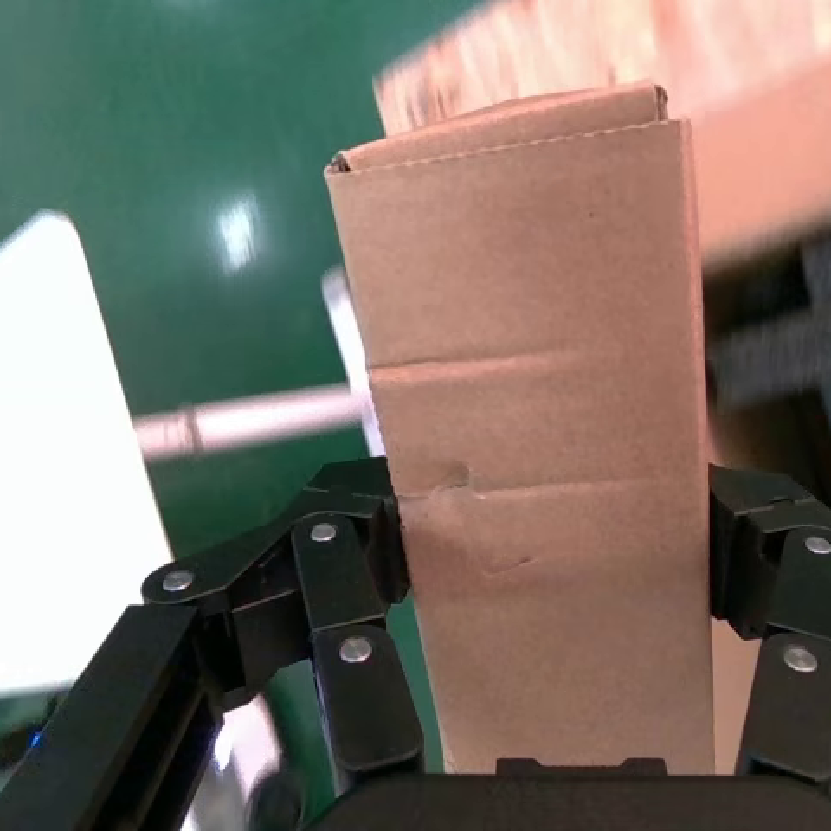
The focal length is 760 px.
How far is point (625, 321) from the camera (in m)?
0.12
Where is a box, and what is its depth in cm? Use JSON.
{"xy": [515, 215], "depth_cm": 11.6}
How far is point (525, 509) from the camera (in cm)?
13.4
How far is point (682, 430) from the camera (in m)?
0.13
